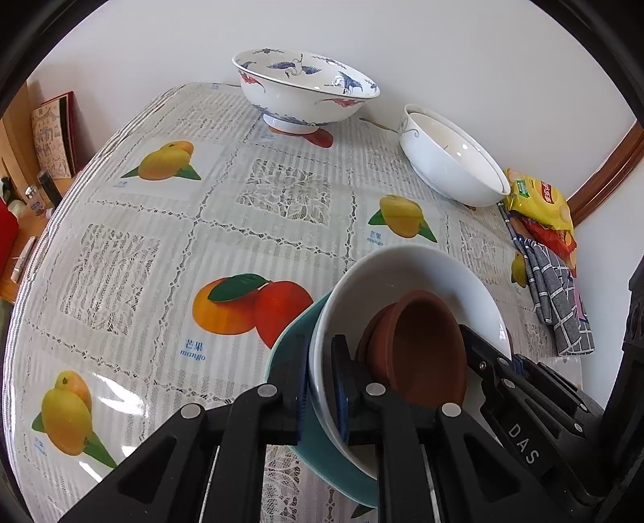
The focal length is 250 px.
Q: Could you work out the distance between point x=442, y=216 and point x=341, y=474, in mm? Just the number.
A: 276
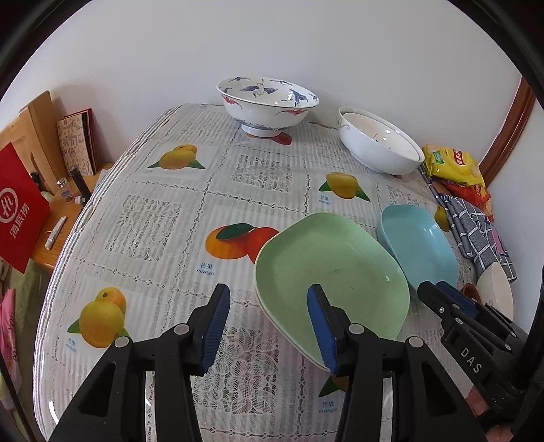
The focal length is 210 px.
Q: Could you work out the distance between point x=276, y=298 and point x=232, y=217, in mm? Just the number.
A: 104
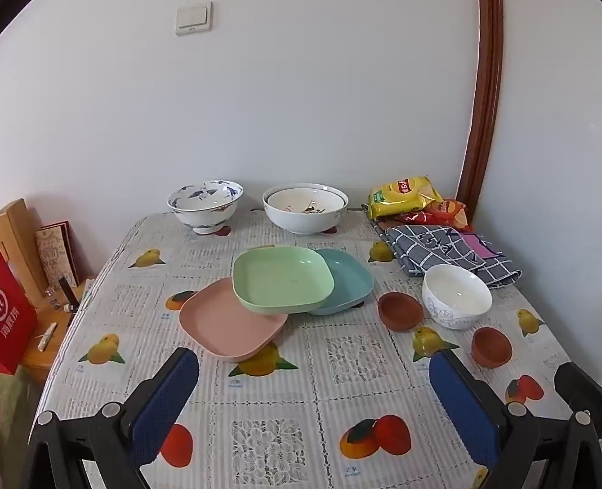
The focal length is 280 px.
Q: Could you work out the distance between point x=260, y=266 and point x=275, y=469, in mm? Just the number.
A: 301
